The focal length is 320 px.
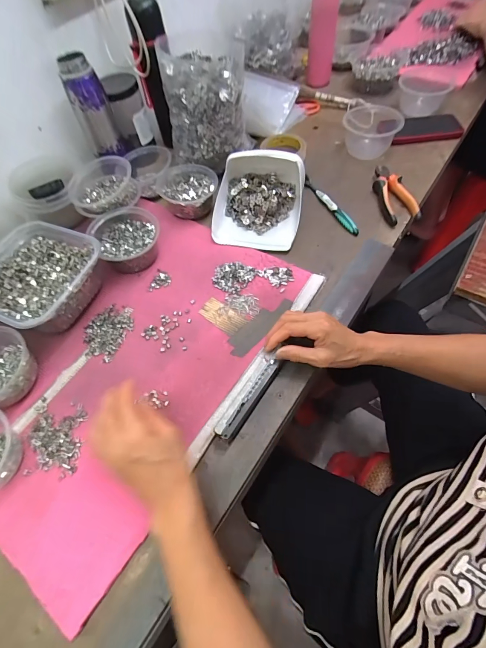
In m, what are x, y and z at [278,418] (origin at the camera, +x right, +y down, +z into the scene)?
(0.047, 0.124, 0.426)

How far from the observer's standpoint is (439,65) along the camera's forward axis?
2.779 ft

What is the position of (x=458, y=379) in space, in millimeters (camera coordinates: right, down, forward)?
(273, 71, 412)

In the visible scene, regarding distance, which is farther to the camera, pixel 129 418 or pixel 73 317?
pixel 73 317

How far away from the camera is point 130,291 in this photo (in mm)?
538

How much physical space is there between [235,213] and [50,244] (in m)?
0.319

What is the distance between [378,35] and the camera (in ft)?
3.066

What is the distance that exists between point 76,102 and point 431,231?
126.2 centimetres

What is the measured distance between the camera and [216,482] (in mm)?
392

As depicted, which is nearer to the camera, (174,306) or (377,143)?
(174,306)

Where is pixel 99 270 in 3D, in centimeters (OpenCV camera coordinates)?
(-23.8, -8.8, 53.9)

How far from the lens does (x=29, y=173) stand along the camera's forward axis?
0.587 meters

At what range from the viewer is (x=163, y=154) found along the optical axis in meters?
0.684

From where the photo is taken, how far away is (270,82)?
0.789 metres

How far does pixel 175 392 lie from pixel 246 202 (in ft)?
1.194

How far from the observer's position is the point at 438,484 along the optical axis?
0.376 m

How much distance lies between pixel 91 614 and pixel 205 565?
14.2 cm

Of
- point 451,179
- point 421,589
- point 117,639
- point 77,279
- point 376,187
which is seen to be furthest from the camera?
point 451,179

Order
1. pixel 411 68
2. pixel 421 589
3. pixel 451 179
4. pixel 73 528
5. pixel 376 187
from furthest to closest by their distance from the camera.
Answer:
pixel 451 179 → pixel 411 68 → pixel 376 187 → pixel 73 528 → pixel 421 589

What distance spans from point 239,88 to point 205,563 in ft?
2.179

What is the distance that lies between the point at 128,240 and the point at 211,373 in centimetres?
28.3

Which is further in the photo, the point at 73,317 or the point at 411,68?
the point at 411,68

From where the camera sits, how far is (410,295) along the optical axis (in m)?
1.006
